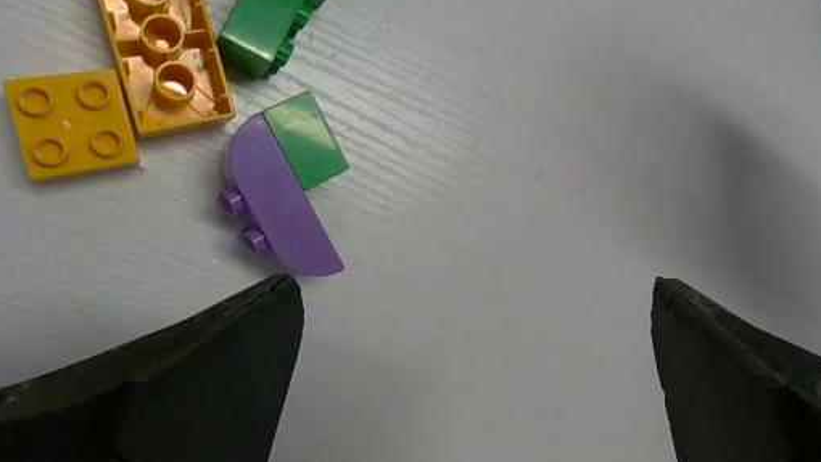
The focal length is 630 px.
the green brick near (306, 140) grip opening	1.8 cm.
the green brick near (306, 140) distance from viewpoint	22.6 cm.
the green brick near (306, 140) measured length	3.1 cm.
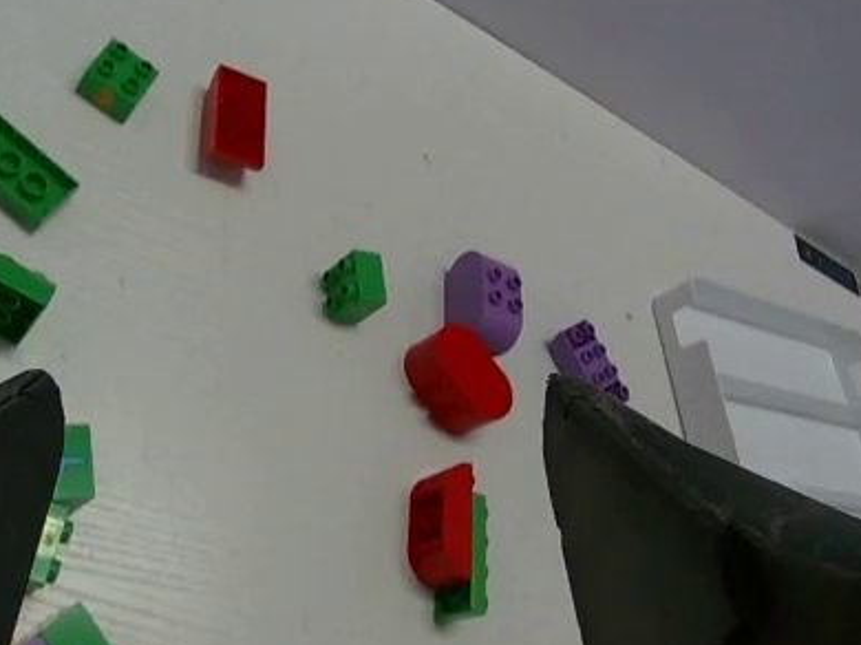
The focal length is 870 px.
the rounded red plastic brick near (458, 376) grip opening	4.8 cm.
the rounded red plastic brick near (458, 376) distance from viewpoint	49.7 cm.
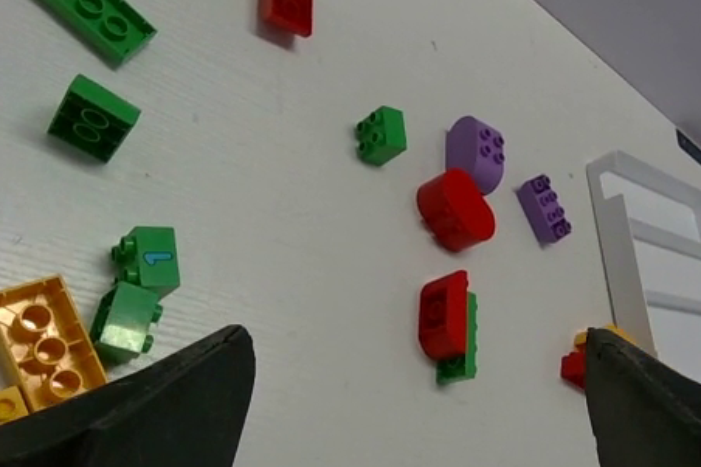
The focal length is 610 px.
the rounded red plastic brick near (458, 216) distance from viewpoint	46.5 cm.
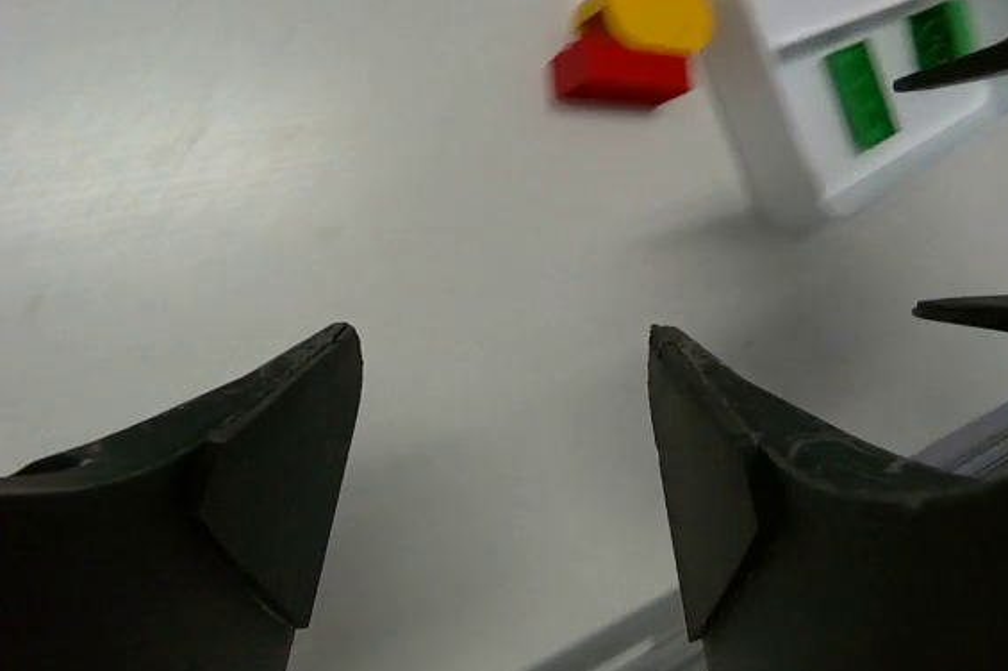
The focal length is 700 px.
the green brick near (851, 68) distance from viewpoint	43.5 cm.
